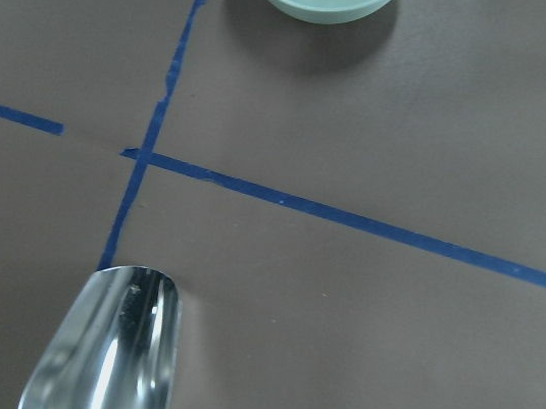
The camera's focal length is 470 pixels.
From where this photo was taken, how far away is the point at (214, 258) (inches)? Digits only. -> 14.0
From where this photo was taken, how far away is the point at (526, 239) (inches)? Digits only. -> 13.3
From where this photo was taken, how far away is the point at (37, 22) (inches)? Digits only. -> 15.4
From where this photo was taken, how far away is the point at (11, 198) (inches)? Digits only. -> 14.8
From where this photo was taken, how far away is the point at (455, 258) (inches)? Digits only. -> 13.4
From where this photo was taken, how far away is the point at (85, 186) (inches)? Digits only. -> 14.6
